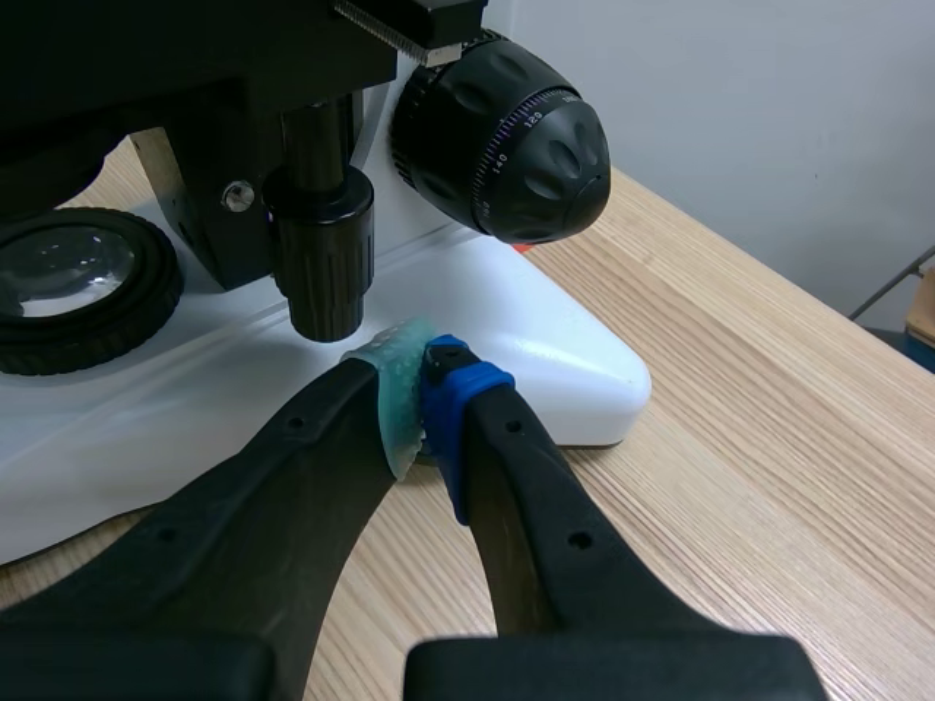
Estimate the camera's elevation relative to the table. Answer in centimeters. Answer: approx. 21.8 cm
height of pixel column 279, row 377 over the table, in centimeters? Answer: approx. 6.0 cm
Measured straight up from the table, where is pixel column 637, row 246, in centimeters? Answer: approx. 0.0 cm
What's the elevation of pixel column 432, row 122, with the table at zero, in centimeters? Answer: approx. 13.3 cm
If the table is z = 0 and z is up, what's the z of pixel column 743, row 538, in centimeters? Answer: approx. 0.0 cm
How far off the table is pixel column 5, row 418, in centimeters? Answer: approx. 6.8 cm
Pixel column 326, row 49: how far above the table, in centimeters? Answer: approx. 17.0 cm
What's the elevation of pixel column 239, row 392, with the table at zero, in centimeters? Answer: approx. 6.0 cm
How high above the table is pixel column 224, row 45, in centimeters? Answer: approx. 17.4 cm
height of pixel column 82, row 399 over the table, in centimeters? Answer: approx. 6.8 cm
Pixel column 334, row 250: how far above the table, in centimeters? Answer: approx. 12.2 cm
